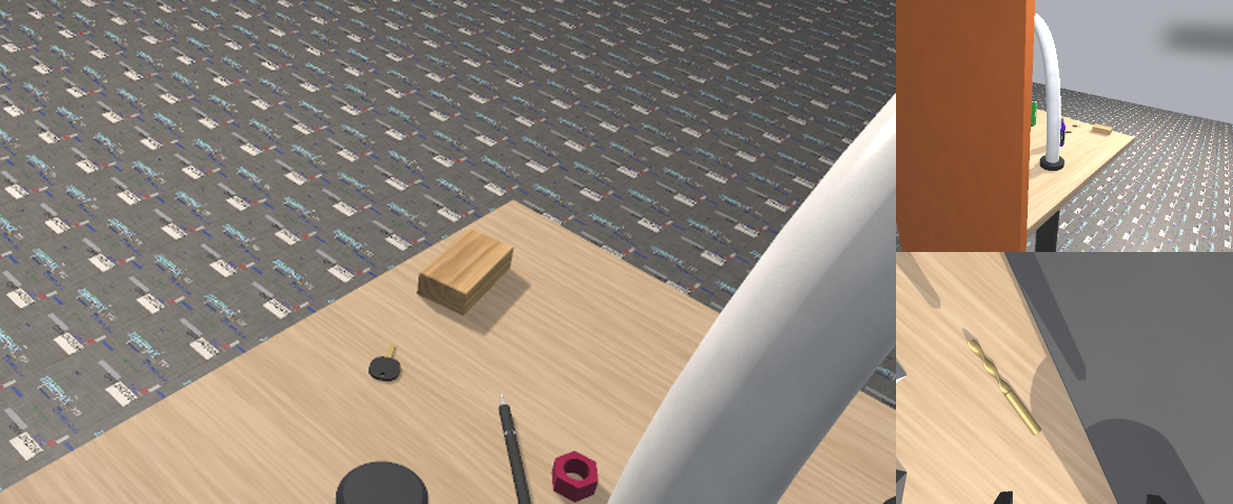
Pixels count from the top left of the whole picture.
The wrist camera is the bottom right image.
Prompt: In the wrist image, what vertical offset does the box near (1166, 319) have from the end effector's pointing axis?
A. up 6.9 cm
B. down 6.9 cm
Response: A

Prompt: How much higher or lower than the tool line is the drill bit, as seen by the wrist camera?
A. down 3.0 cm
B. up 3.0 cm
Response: B

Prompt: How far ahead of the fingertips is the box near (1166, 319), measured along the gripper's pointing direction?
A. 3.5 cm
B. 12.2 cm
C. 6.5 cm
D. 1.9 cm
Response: A

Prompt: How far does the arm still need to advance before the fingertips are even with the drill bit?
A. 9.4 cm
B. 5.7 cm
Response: B

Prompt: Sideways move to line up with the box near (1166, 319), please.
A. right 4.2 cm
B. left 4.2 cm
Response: A

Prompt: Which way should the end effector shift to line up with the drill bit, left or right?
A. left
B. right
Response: A

